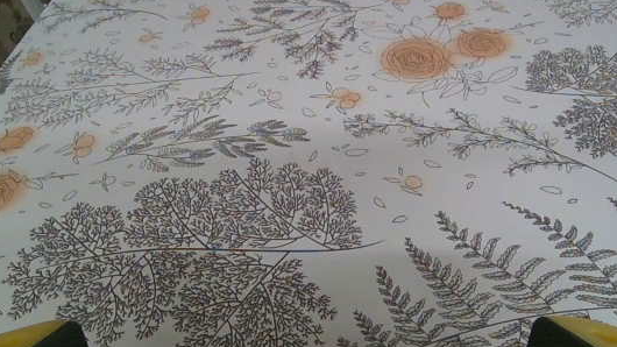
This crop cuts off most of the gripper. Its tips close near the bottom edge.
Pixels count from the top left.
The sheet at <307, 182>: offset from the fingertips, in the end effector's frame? 0.3 cm to the right, 2.5 cm down, 12.2 cm forward
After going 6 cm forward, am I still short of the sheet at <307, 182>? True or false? True
